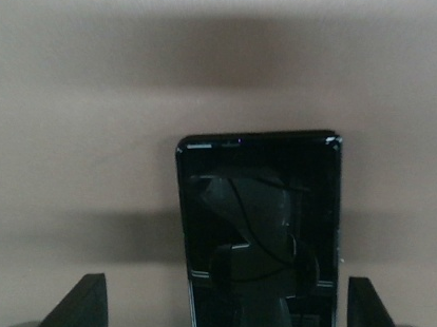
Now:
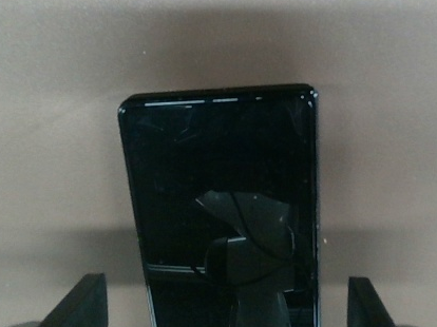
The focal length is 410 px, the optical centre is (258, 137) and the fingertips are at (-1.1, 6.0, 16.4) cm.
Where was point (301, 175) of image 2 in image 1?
[327, 206]
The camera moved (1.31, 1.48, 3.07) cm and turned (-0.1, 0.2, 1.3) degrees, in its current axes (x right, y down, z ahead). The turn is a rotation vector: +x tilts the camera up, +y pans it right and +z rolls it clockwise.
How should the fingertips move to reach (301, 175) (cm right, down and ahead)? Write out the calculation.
Same point in image 1: (327, 206)
Lens distortion: small
Corrected for the turn = (327, 206) rotated by (0.1, -0.2, -1.3) degrees = (327, 204)
Shift in y = 204 - 175 = 29 px
Pixels from centre = 204 - 137 = 67 px
Depth = (focal length * move down - pixels from centre * move ahead) / shift = (410 * 1.48 - 67 * 3.07) / 29 = (606.8 - 205.69) / 29 = 401.11 / 29 = 13.8 cm
Right of the camera = (x - centre x) * depth / focal length = (301 - 258) * 13.8 / 410 = 1.4 cm
Down from the camera = (y - centre y) * depth / focal length = (175 - 137) * 13.8 / 410 = 1.3 cm
From the fingertips = (right, down, depth) - fingertips = (1.4, 1.3, 13.8) - (-1.1, 6.0, 16.4) = (2.5, -4.7, -2.6) cm
Would the fingertips close on that exact spot? no
